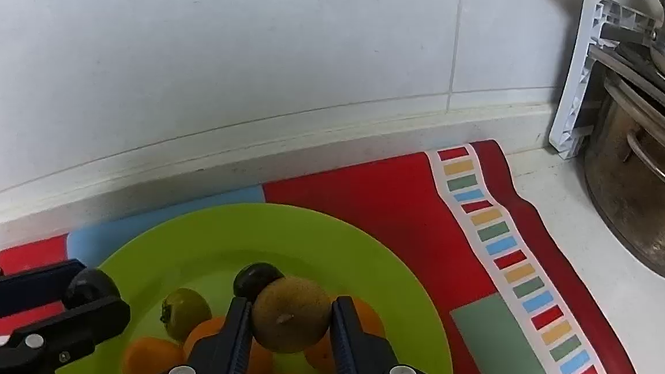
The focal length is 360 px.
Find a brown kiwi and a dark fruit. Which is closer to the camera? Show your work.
Brown kiwi: pixel (290, 315), depth ≈ 10.7 cm
Dark fruit: pixel (255, 277), depth ≈ 18.0 cm
Compare the depths: 10.7 < 18.0
Closer to the camera: brown kiwi
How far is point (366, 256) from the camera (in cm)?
20.1
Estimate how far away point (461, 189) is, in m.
0.249
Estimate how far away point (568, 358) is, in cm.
15.0
